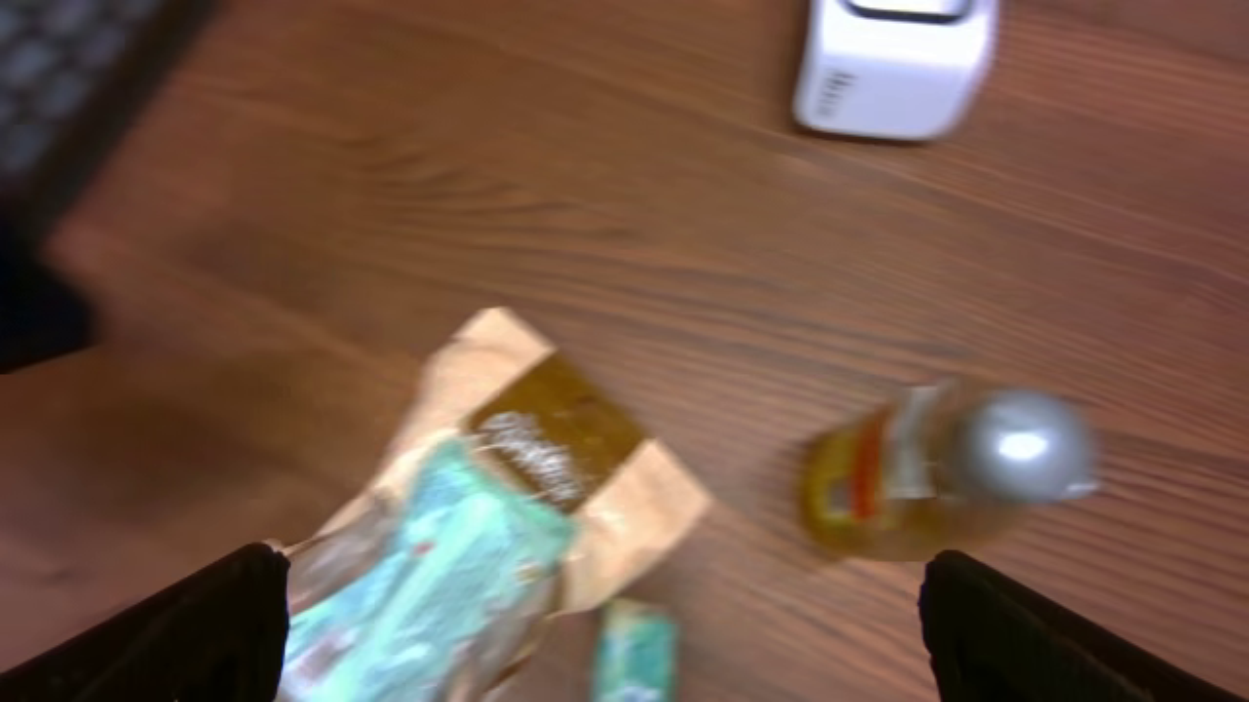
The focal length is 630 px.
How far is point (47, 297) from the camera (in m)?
0.177
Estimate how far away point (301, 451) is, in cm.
33.4
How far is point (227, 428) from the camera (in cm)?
34.0
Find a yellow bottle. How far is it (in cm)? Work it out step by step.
Position in the image: (926, 476)
Opposite edges: (908, 390), (977, 542)
Apparent size = √((977 − 908)² + (542 − 390)²) = 167 px
Actual size ≈ 5.2 cm
Depth = focal length × actual size ÷ apparent size = 630 × 5.2 ÷ 167 = 19.6 cm
